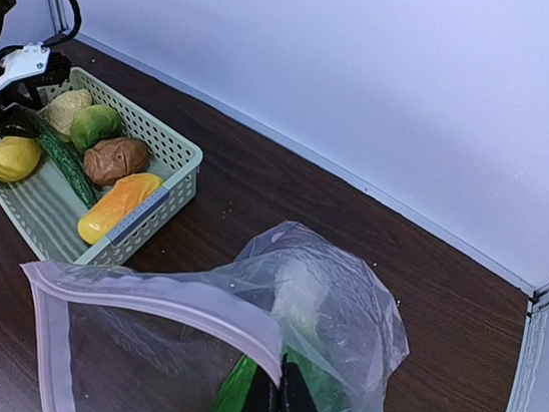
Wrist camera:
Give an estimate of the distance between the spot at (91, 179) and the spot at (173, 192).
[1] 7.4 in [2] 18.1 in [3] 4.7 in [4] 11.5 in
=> 3
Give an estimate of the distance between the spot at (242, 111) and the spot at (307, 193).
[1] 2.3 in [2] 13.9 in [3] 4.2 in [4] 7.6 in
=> 4
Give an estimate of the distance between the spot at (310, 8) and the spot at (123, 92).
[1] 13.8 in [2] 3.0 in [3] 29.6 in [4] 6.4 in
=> 1
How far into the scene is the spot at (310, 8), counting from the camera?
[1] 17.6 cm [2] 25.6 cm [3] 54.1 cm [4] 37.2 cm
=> 4
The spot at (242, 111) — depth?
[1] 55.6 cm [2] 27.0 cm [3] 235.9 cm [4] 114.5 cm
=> 1
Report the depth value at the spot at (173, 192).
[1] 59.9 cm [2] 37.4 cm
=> 2
